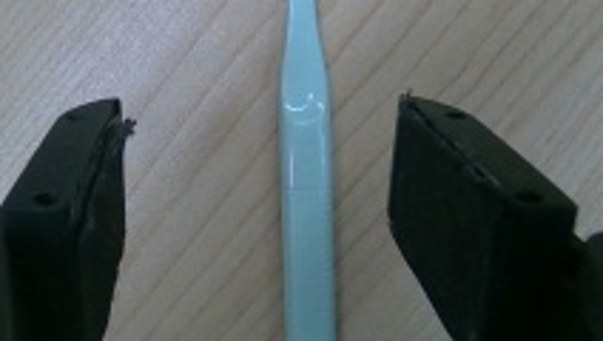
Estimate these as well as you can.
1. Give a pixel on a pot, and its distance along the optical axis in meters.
Not in the image.
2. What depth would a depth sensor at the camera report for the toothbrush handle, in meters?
About 0.157 metres.
